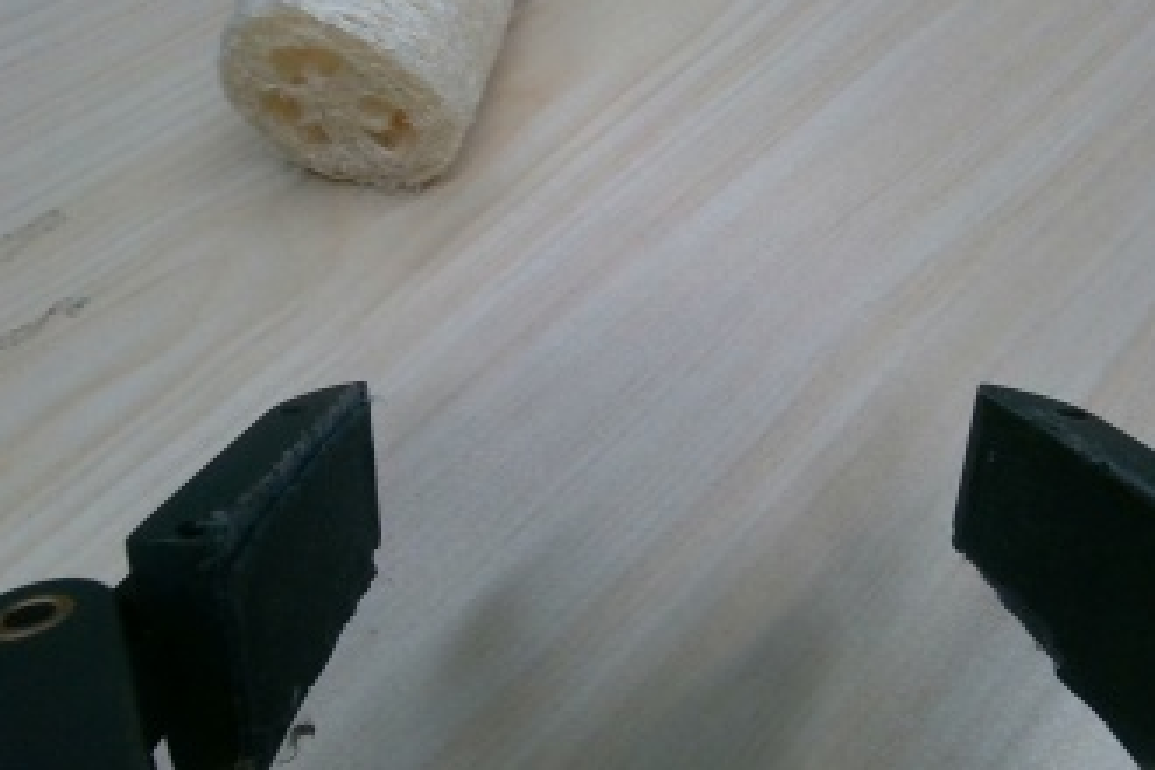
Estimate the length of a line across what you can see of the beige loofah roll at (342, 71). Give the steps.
Real size ≈ 5.0 cm
Endpoints: (222, 71), (488, 71)
Size in the image = 488 - 222 = 266 px
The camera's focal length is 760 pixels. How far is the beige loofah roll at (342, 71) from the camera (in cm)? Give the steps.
Depth = focal length · real size / size in the image = 760 · 5.0 / 266 = 14.3 cm
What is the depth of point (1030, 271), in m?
0.16
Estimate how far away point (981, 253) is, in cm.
15.8
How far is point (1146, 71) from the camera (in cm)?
18.3
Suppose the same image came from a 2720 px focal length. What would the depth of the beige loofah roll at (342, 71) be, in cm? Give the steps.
Depth = focal length · real size / size in the image = 2720 · 5.0 / 266 = 51.1 cm
